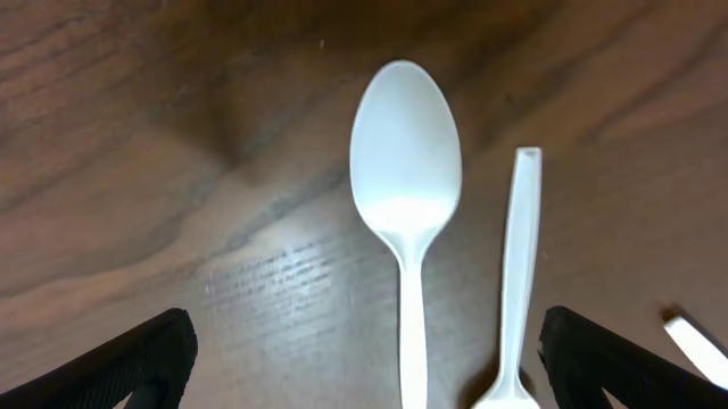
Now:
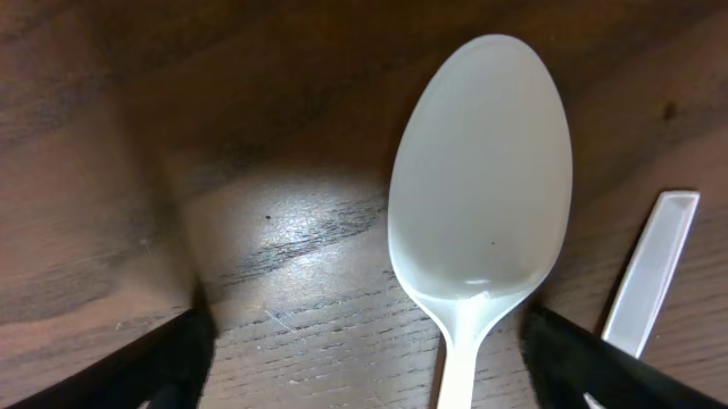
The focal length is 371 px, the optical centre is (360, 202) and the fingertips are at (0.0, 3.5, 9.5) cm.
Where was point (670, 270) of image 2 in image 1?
[536, 204]
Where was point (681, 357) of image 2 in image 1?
[565, 270]
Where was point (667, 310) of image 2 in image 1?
[544, 234]
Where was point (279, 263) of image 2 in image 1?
[284, 213]
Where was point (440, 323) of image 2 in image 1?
[392, 246]
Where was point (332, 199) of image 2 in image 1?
[315, 167]
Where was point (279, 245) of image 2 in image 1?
[283, 201]
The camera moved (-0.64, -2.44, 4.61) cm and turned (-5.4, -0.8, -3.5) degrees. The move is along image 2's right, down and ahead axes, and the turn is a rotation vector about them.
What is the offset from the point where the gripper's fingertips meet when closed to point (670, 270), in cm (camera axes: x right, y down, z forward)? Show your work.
In image 1: (536, 204)
Lens distortion: small
Corrected for the turn = (536, 204) rotated by (5.4, 0.8, 3.5) degrees = (543, 180)
Parallax in x = 543 - 670 = -127 px
Pixels from centre = 543 - 360 = 183 px
Depth = (focal length × move right - pixels from centre × move ahead) / parallax = (371 × (-0.64) - 183 × 4.61) / (-127) = (-237.44 - 843.63) / (-127) = -1081.07 / (-127) = 8.5 cm
Right of the camera = (x - centre x) × depth / focal length = (670 - 360) × 8.5 / 371 = 7.1 cm
Down from the camera = (y - centre y) × depth / focal length = (270 - 202) × 8.5 / 371 = 1.6 cm
Offset = (right, down, depth) - fingertips = (7.1, 1.6, 8.5) - (0.0, 3.5, 9.5) = (7.1, -1.9, -1.0) cm
Would the fingertips close on that exact spot? no
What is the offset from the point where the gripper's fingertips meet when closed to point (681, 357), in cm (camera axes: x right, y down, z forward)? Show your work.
In image 1: (565, 270)
Lens distortion: small
Corrected for the turn = (565, 270) rotated by (5.4, 0.8, 3.5) degrees = (565, 247)
Parallax in x = 565 - 681 = -116 px
Pixels from centre = 565 - 360 = 205 px
Depth = (focal length × move right - pixels from centre × move ahead) / parallax = (371 × (-0.64) - 205 × 4.61) / (-116) = (-237.44 - 945.05) / (-116) = -1182.49 / (-116) = 10.2 cm
Right of the camera ≈ 9.0 cm
Down from the camera ≈ 4.3 cm
Offset = (right, down, depth) - fingertips = (9.0, 4.3, 10.2) - (0.0, 3.5, 9.5) = (9.0, 0.8, 0.7) cm
Would the fingertips close on that exact spot? no
